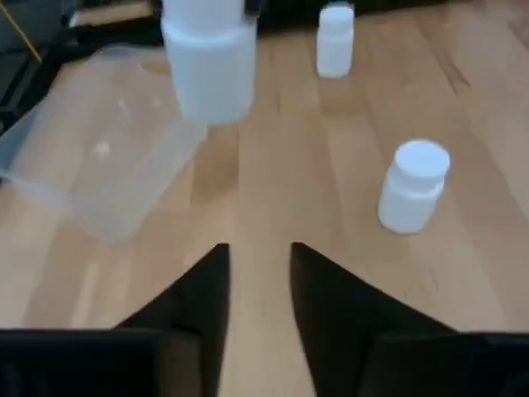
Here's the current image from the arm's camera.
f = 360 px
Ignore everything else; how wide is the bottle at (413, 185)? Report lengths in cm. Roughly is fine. 4 centimetres.
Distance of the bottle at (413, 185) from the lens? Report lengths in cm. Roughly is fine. 25 centimetres.
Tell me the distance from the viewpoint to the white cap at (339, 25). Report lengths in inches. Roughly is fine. 15 inches.
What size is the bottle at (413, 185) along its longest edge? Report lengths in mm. 76 millimetres.
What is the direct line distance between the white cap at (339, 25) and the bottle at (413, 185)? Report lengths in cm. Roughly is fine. 21 centimetres.
